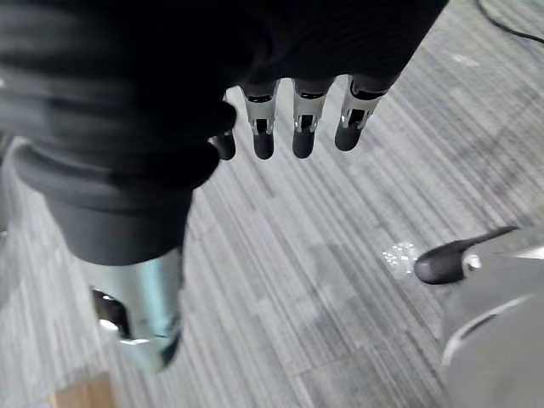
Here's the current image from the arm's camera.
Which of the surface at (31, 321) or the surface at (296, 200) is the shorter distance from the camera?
The surface at (296, 200)
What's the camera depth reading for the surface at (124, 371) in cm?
80.3 centimeters
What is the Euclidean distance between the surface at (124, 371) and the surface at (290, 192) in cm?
75.4 centimeters
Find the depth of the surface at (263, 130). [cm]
17.4 centimeters
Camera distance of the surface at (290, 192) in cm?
69.1 centimeters
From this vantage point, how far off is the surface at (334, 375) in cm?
57.5 centimeters
